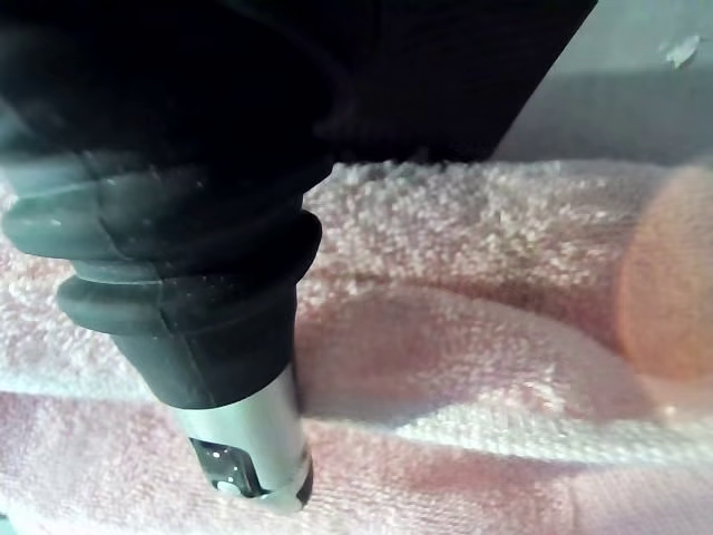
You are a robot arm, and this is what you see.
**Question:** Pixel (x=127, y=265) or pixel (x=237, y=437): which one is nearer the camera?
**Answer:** Pixel (x=127, y=265)

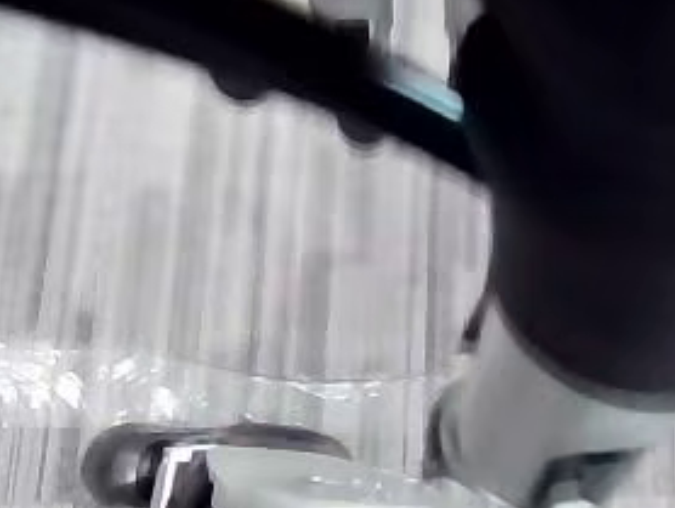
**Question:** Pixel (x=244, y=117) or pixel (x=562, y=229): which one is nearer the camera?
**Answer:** Pixel (x=562, y=229)

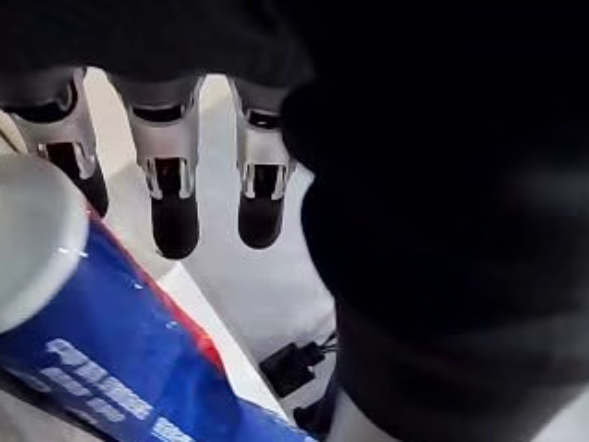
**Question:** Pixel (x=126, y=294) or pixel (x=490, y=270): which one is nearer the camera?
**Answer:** Pixel (x=490, y=270)

